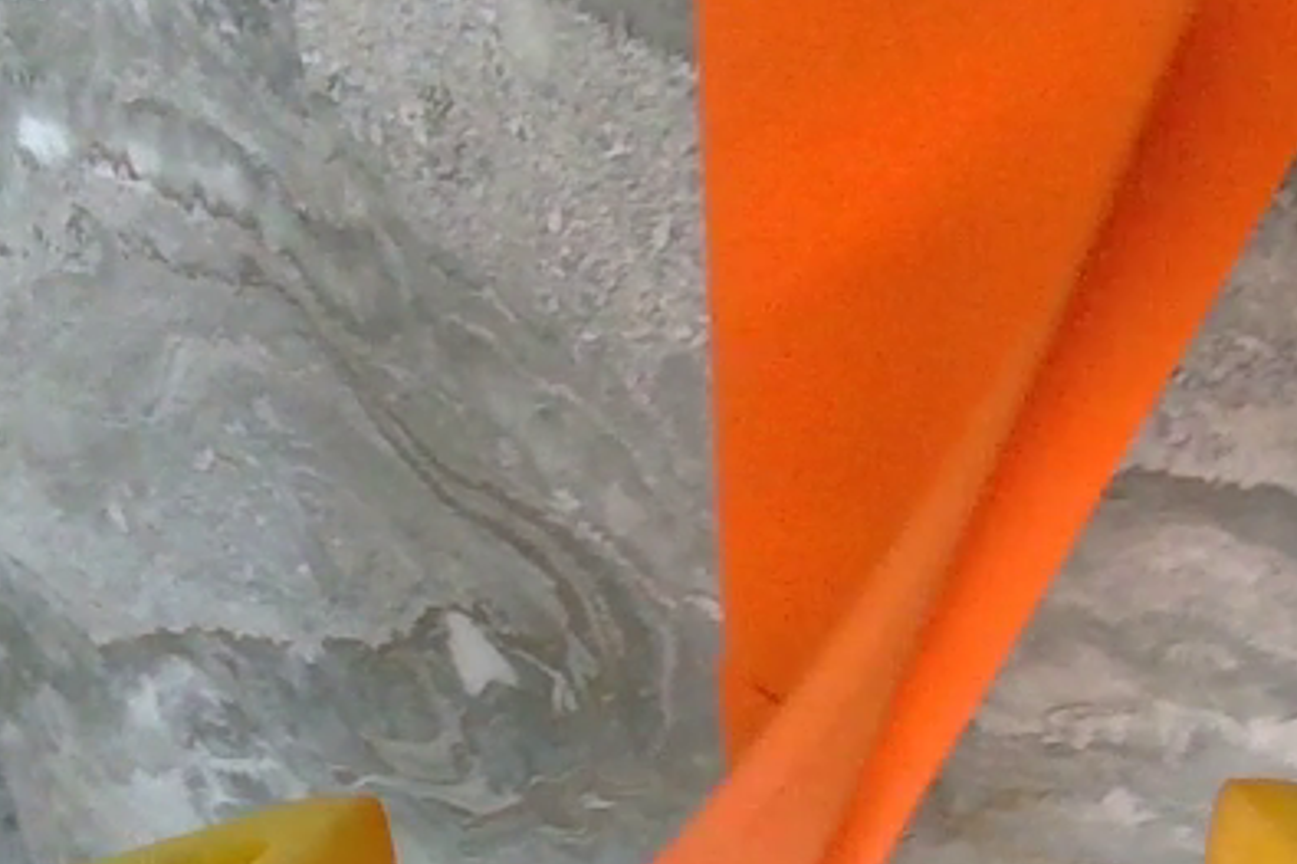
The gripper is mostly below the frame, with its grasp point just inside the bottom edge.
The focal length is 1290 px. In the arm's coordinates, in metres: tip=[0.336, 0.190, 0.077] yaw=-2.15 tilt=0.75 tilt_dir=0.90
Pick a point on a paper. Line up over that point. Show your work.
Paper: pixel (947, 300)
Going straight down, the gripper lands at: (1196, 538)
Gap right in the image ≈ -0.030 m
Gap up in the image ≈ 0.021 m
Image right, in the arm's axes = (cos(yaw), sin(yaw)) = (cos(-2.15), sin(-2.15)) = (-0.547, -0.837)
Image up, in the arm's axes = (-sin(yaw), cos(yaw)) = (0.837, -0.547)
Move = gap right × image right + gap up × image up = -0.030 × (-0.547, -0.837) + 0.021 × (0.837, -0.547) = (0.034, 0.014) m
Target = tip + move = (0.336, 0.190) + (0.034, 0.014) = (0.370, 0.204) m
Length of the move = √(0.034² + 0.014²) = 0.037 m
Lined up before moving (within 0.02 m)? 0.037 ≥ 0.02, so no
